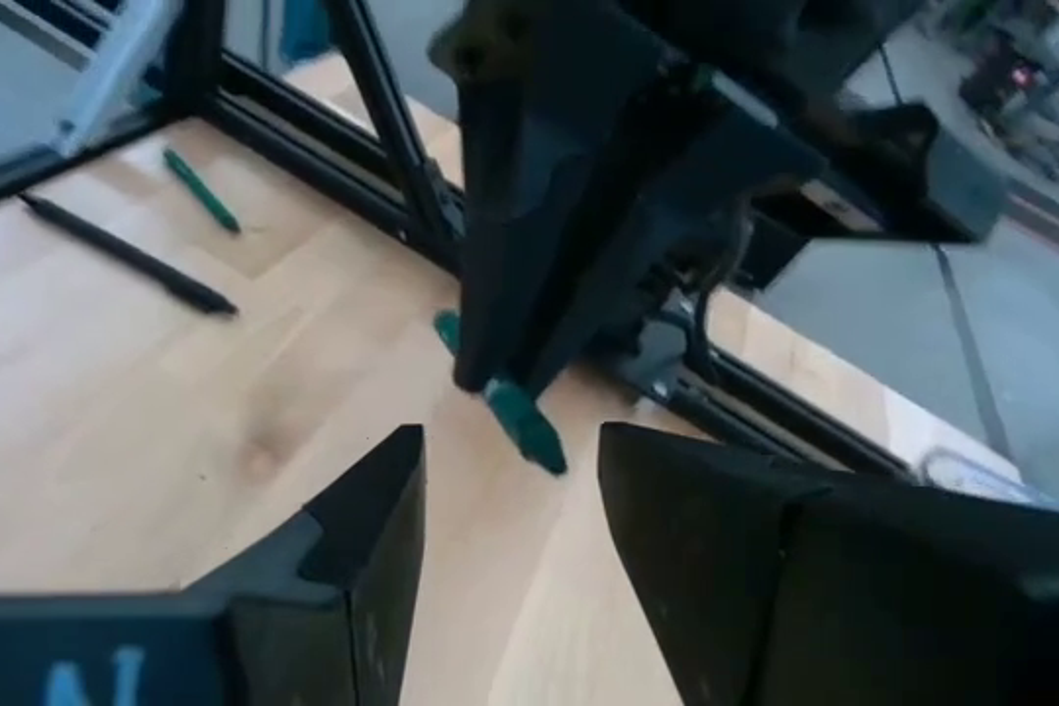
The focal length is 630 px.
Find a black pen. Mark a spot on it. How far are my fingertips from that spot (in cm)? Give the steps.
Where the fingertips would meet: at (525, 454), depth: about 10.9 cm
Black pen: at (177, 283), depth: about 37.5 cm
Ahead = object depth - fingertip depth = 37.5 - 10.9 = 26.6 cm
Right of the fingertips: about -18.2 cm
Down from the fingertips: about -5.7 cm
Total distance = sqrt(ahead^2 + right^2 + down^2) = sqrt(26.6^2 + (-18.2)^2 + (-5.7)^2) = 32.7 cm
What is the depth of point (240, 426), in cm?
33.6
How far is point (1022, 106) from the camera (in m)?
4.013
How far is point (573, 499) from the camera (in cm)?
38.2
